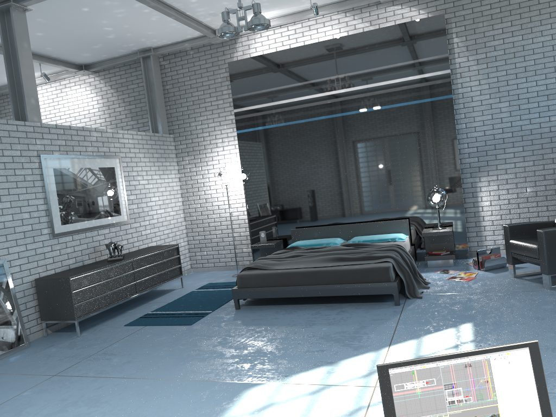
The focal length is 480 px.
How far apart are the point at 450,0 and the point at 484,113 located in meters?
1.67

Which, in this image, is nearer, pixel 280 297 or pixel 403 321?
pixel 403 321

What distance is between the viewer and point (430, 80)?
6903 mm

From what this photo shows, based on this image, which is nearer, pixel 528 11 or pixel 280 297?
pixel 280 297

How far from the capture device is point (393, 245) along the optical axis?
594cm

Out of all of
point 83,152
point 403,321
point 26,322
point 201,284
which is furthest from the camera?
point 201,284

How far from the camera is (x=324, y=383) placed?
3373 millimetres

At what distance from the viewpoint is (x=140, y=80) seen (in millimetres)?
8734

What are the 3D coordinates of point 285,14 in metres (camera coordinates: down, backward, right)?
(-3.00, -7.44, 0.11)

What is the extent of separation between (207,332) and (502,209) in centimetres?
455

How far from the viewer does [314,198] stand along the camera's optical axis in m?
7.66

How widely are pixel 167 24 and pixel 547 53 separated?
5413mm

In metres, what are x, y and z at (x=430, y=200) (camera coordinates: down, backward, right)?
(-0.12, -6.75, 2.13)

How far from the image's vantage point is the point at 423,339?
3.98 m

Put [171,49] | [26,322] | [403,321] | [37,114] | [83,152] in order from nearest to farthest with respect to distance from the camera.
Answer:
[403,321]
[26,322]
[37,114]
[83,152]
[171,49]

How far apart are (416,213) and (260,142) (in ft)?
8.89

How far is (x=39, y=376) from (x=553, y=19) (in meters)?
7.38

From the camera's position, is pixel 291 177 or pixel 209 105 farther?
pixel 209 105

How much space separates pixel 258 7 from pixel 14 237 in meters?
3.68

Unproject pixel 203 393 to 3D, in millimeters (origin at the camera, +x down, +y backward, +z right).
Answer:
(1327, -3457, -536)

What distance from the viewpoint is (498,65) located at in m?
6.72

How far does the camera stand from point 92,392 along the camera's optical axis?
3.72 meters

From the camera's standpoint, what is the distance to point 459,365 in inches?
42.9
